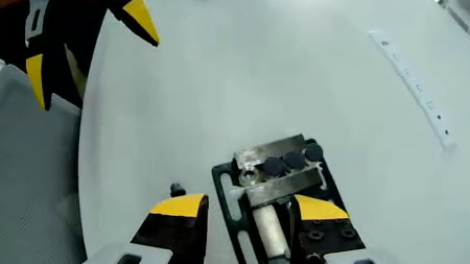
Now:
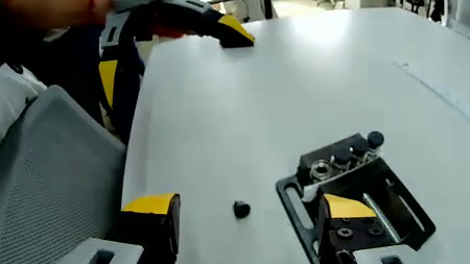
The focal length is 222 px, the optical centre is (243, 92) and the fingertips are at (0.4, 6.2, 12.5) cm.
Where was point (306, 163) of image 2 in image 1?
[238, 162]
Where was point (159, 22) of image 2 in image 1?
out of view
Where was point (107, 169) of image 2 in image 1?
[62, 140]
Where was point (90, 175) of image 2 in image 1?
[50, 153]
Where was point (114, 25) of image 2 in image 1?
[37, 7]
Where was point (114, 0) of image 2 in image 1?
out of view
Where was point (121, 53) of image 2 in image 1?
[47, 42]
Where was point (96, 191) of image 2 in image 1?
[56, 165]
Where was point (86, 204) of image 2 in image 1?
[48, 181]
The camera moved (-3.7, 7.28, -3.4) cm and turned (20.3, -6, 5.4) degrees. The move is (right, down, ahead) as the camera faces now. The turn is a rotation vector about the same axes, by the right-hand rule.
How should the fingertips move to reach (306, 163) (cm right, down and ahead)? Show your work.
Same point in image 1: (238, 162)
Lens distortion: small
With the camera's turn undone = (238, 162) rotated by (-20.3, 6, -5.4) degrees = (275, 264)
Parallax in y = 264 - 163 = 101 px
Pixels from centre = 264 - 92 = 172 px
Depth = (focal length * move down - pixels from centre * move ahead) / parallax = (222 * 7.28 - 172 * (-3.4)) / 101 = (1616.16 - (-584.8)) / 101 = 2200.96 / 101 = 21.8 cm
Right of the camera: about 6.6 cm
Down from the camera: about 7.4 cm
From the fingertips = (right, down, depth) - fingertips = (6.6, 7.4, 21.8) - (0.4, 6.2, 12.5) = (6.2, 1.2, 9.3) cm
Between the fingers? no
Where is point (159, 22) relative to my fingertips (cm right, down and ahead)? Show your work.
Same point in image 1: out of view, so can't triangulate
Depth by eye: about 27.3 cm
Right of the camera: about -11.4 cm
Down from the camera: about -9.4 cm
From the fingertips = (right, down, depth) - fingertips = (-11.4, -9.4, 27.3) - (0.4, 6.2, 12.5) = (-11.8, -15.6, 14.8) cm
Between the fingers? no
